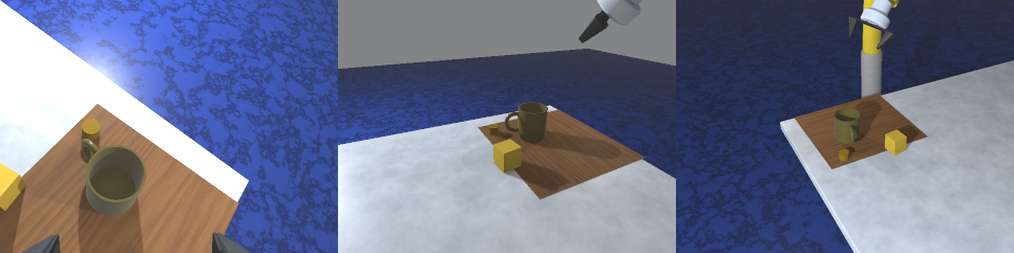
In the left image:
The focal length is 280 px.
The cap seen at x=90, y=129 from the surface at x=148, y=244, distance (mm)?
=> around 197 millimetres
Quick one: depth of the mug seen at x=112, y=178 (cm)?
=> around 44 centimetres
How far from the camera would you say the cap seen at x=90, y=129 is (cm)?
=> around 45 centimetres
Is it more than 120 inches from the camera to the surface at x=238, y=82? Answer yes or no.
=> no
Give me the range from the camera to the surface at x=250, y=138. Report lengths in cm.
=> around 136 centimetres
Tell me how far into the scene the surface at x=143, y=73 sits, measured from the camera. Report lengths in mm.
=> around 1391 millimetres
